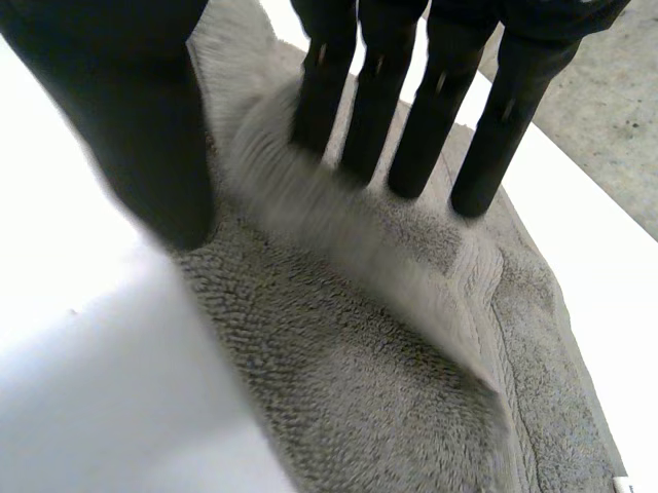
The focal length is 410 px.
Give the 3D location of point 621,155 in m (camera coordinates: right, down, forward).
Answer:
(0.387, -0.115, 0.524)

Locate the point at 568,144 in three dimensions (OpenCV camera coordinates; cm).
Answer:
(33.9, -13.8, 56.1)

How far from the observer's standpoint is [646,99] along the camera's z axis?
49.3 centimetres

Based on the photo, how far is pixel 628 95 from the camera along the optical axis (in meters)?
0.503

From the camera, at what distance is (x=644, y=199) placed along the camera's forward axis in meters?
0.522

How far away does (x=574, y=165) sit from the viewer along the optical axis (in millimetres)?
544

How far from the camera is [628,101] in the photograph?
504 millimetres

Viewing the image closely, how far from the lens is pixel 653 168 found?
507 millimetres

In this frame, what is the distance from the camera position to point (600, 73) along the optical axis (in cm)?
51.5

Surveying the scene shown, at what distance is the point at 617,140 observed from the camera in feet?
1.713

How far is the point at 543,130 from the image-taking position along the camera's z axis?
0.575 metres

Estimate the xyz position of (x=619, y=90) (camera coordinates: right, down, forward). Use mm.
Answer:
(372, -193, 508)
